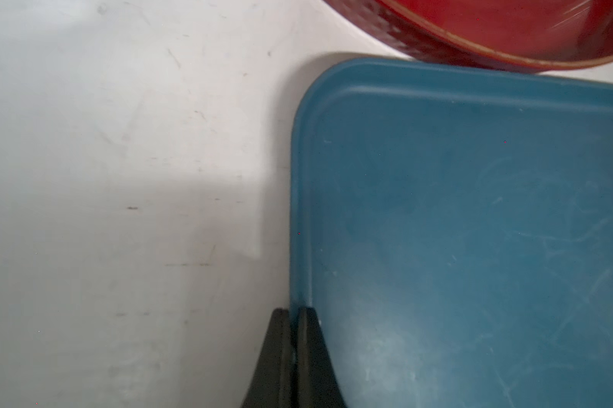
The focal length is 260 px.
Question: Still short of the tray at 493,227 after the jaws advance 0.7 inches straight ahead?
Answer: yes

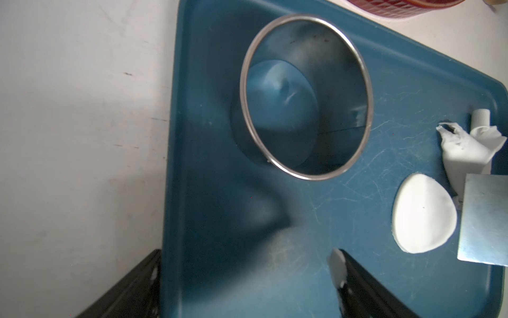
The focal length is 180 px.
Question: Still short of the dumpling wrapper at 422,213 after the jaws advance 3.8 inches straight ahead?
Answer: no

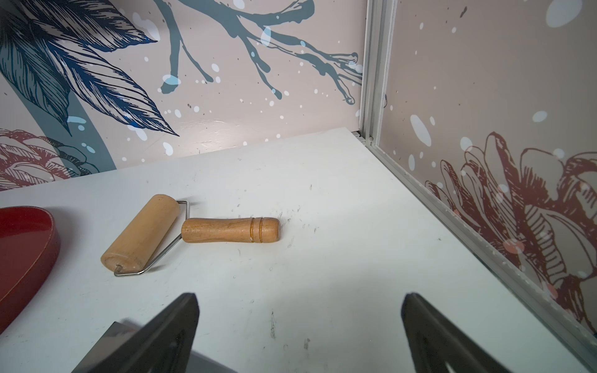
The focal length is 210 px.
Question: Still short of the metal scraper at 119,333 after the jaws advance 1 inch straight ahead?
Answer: yes

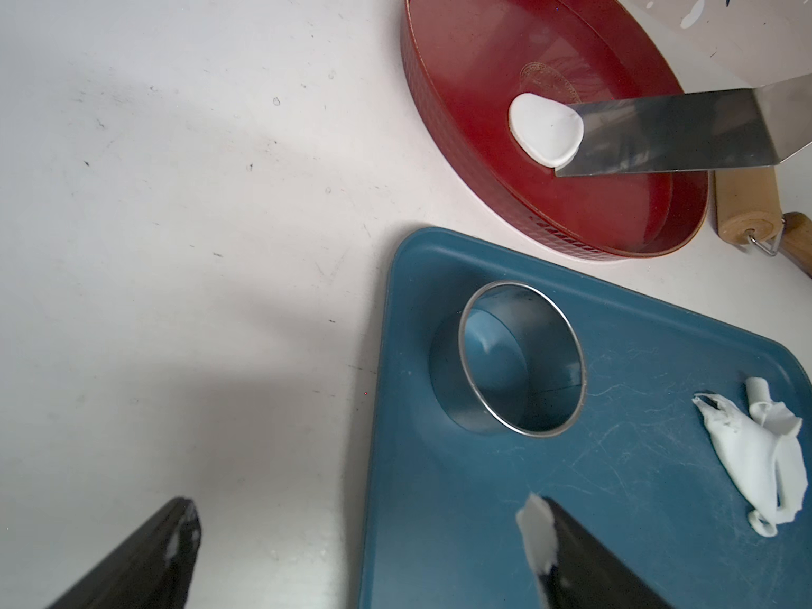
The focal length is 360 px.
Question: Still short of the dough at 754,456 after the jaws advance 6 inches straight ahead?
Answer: no

